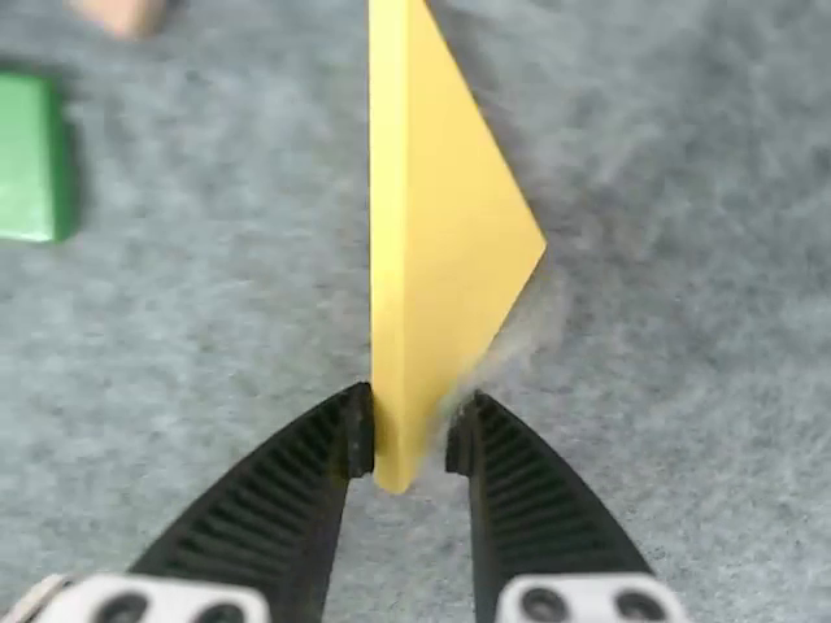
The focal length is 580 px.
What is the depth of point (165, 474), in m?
0.169
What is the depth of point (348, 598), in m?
0.189
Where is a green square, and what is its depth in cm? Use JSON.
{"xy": [27, 156], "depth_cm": 12.8}
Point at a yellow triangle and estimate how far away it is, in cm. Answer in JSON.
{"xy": [435, 232], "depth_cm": 12.0}
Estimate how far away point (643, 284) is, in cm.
15.4
